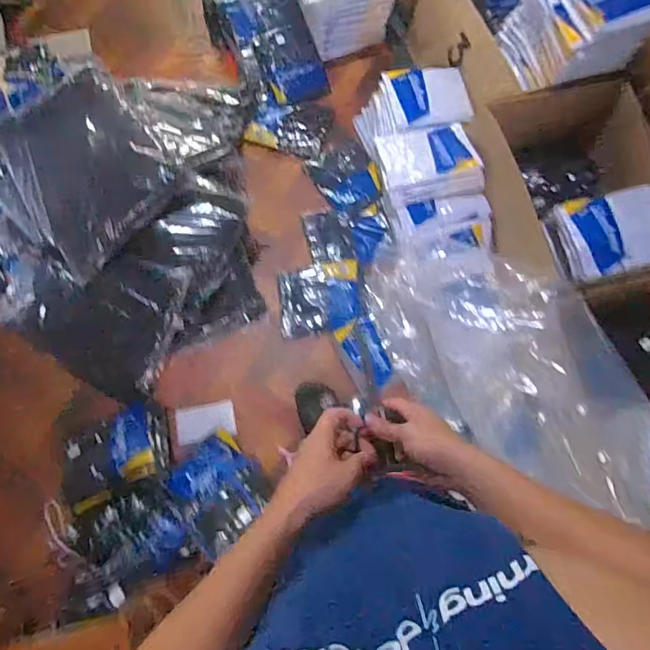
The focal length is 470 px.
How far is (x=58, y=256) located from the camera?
4.589 feet

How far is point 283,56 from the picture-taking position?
5.755 feet

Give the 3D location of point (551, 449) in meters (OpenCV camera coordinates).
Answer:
(0.550, 0.301, 1.165)

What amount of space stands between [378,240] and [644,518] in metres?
1.021

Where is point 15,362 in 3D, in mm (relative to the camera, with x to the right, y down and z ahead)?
(-1110, 130, 1676)

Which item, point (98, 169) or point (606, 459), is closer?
point (606, 459)

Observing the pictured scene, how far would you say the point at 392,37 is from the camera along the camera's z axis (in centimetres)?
188.8

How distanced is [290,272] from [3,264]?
957mm

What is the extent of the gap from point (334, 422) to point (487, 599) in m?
0.311

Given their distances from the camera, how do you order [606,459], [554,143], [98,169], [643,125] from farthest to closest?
1. [554,143]
2. [643,125]
3. [98,169]
4. [606,459]

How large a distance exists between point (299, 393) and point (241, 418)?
22.8 centimetres

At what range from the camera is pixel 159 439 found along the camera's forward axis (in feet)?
4.503

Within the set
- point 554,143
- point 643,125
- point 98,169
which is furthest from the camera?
point 554,143

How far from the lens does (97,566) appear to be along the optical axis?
4.241ft

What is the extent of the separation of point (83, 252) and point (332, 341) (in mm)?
800

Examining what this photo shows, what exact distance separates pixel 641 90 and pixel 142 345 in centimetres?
171.8

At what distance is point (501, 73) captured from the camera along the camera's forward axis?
1548 millimetres

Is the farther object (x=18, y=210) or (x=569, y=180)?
(x=569, y=180)

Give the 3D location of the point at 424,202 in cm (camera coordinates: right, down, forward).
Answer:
(30.9, -38.3, 143.9)

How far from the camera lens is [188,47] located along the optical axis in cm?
187.3

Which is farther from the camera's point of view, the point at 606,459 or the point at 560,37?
the point at 560,37

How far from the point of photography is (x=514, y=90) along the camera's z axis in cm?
152.5

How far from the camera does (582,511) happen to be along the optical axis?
44.9 cm
